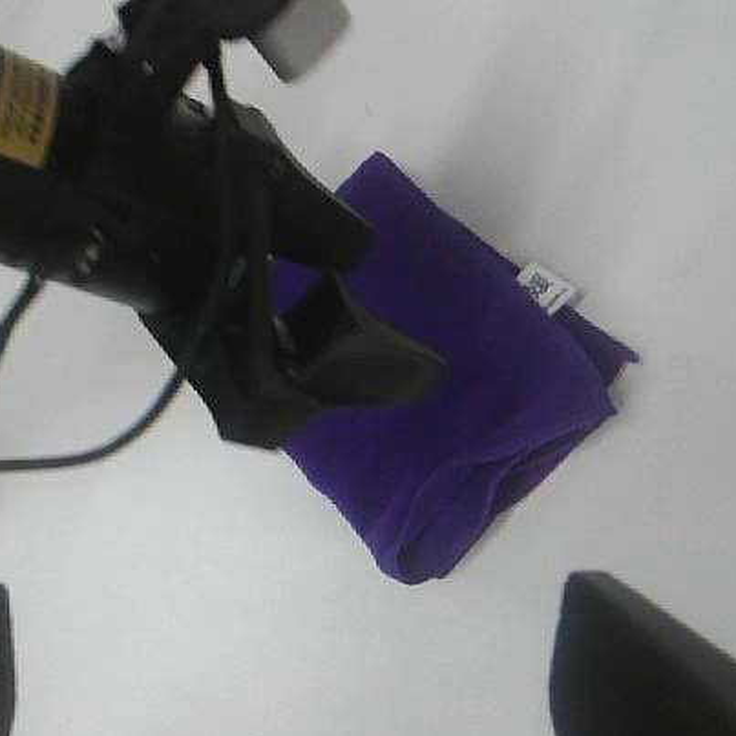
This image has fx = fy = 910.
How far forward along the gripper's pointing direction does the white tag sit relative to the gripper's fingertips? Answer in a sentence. Along where the gripper points, the separation between its tips and the white tag is 29.0 centimetres.
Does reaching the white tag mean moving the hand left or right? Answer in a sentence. In the photo, the white tag is found to the right of the gripper.
